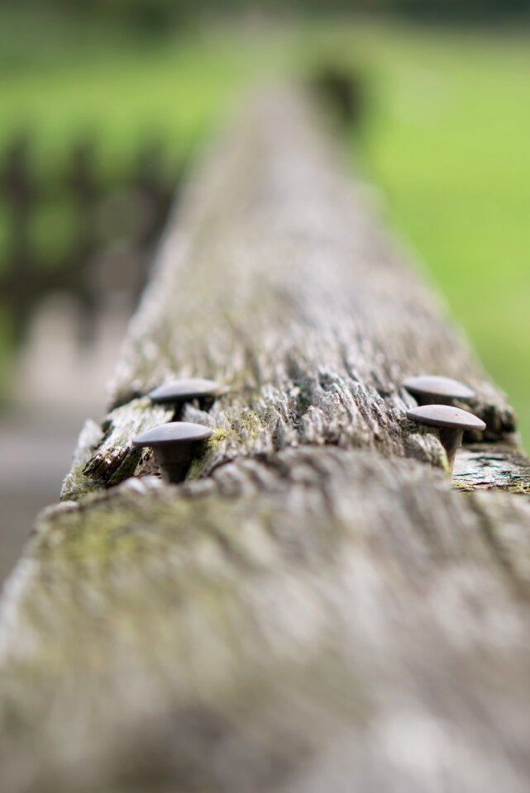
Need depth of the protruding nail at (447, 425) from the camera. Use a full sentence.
In camera coordinates, the protruding nail at (447, 425) has a depth of 18.3 cm.
